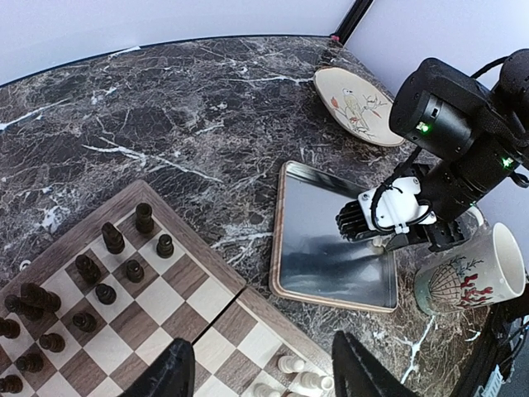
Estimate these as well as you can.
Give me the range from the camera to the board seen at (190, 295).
22.4 centimeters
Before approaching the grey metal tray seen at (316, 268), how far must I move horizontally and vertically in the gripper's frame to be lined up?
6.3 centimeters to the right / 10.7 centimeters down
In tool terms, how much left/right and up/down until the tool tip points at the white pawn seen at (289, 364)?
2.4 centimeters to the right / 12.3 centimeters down
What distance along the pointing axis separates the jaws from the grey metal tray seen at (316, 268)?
18.6 centimeters
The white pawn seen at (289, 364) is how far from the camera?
20.8 centimeters
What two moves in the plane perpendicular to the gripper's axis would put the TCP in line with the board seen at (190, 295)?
5.9 centimeters to the left / 7.8 centimeters down
